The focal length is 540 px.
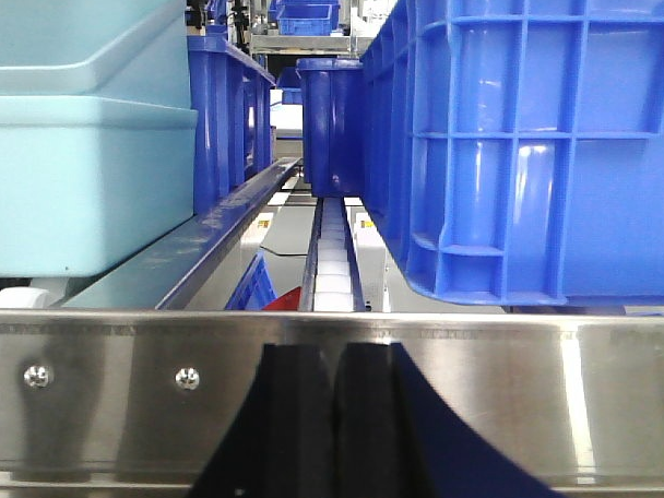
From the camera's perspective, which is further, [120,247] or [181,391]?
[120,247]

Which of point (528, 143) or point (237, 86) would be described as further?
point (237, 86)

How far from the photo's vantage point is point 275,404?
90 mm

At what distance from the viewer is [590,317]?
0.20m

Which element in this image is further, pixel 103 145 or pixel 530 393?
pixel 103 145

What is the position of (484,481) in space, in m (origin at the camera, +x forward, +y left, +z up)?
(0.069, -0.019, -0.029)

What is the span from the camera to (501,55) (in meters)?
0.24

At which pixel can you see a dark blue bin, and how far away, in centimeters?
(526, 143), 25.1 centimeters

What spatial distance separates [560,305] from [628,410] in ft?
0.20

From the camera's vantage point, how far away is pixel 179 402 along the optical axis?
0.689 feet

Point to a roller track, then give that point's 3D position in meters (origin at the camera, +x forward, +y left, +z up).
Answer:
(332, 263), at (0.416, 0.000, -0.011)

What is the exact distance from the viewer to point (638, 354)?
21.0cm

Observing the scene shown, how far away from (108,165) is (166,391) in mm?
158

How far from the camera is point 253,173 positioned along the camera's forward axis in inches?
29.98

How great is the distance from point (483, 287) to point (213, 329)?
5.36 inches

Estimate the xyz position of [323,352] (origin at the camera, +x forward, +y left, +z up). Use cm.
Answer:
(21.8, 0.3, -4.1)

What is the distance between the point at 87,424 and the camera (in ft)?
0.67

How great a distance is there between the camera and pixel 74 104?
279 mm

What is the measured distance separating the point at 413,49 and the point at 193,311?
182 mm
